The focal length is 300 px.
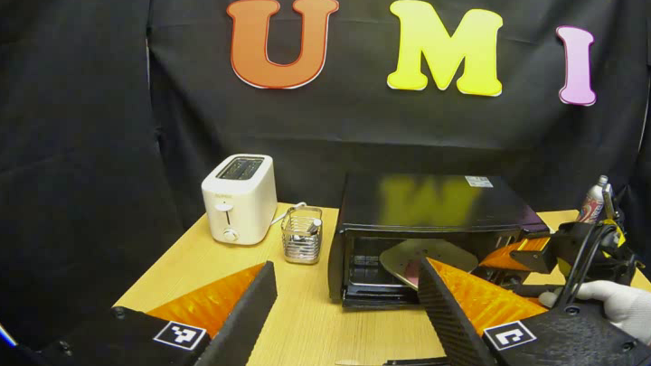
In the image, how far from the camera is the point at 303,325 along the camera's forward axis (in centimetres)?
38.9

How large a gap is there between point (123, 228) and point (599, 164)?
1531 millimetres

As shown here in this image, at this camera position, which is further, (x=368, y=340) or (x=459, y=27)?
(x=459, y=27)

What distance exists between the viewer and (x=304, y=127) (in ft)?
2.39

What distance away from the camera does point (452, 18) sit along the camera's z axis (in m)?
0.58

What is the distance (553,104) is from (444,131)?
1.233 ft

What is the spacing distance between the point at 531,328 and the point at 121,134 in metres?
0.84

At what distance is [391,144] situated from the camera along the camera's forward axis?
72.2cm

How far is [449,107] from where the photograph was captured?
26.41 inches

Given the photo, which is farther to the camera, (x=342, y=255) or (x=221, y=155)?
(x=221, y=155)

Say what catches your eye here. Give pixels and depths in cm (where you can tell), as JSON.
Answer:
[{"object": "wire cutlery holder", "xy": [301, 235]}, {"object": "door handle", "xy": [415, 363]}, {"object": "black electric oven", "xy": [429, 212], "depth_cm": 37.6}, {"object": "plate", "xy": [403, 262], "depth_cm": 44.7}, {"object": "white toaster", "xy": [238, 197], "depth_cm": 50.4}]

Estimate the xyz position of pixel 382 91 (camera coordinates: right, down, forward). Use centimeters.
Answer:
(14.0, -25.8, 67.6)

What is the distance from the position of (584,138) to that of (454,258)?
710 millimetres

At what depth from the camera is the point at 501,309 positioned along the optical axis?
0.09 metres

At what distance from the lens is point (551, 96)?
2.012 feet

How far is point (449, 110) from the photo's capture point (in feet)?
2.21

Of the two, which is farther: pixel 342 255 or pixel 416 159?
pixel 416 159

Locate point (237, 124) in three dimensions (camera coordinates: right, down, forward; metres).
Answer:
(-0.240, -0.173, 0.739)
